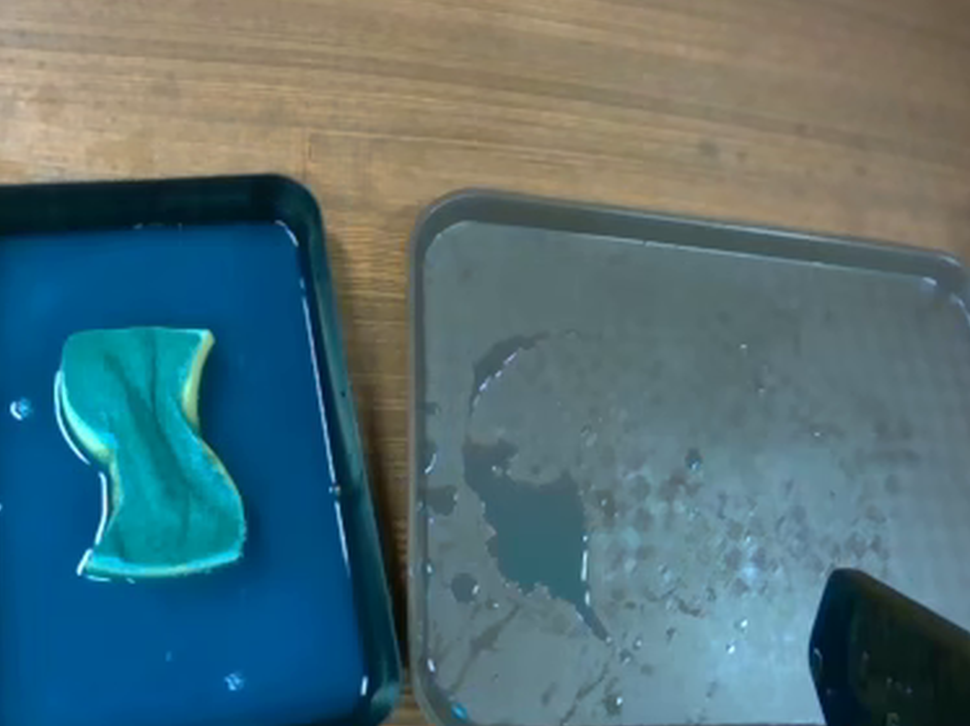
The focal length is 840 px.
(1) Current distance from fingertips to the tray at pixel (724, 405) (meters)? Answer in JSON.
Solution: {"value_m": 0.439}
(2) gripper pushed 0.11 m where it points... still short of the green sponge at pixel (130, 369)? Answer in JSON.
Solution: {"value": true}
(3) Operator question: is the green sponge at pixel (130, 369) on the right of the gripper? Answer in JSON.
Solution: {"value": false}
